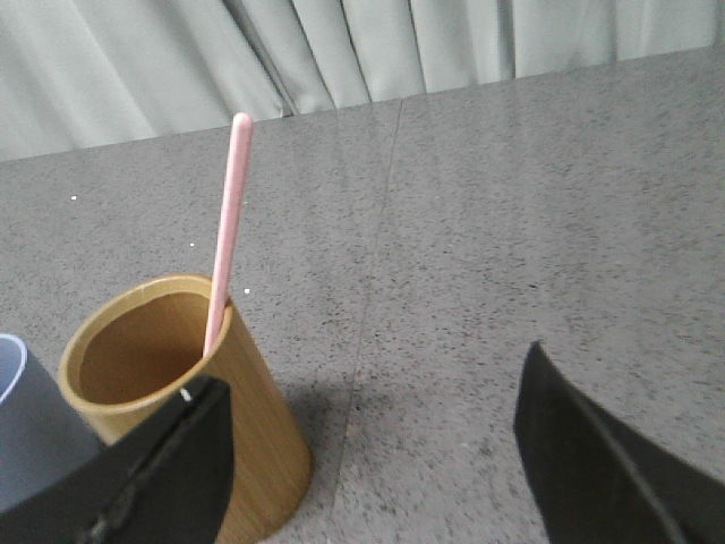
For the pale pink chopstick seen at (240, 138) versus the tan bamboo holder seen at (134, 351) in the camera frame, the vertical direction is up.
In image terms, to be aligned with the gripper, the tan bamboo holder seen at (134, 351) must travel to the right.
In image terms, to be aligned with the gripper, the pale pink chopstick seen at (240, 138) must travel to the right.
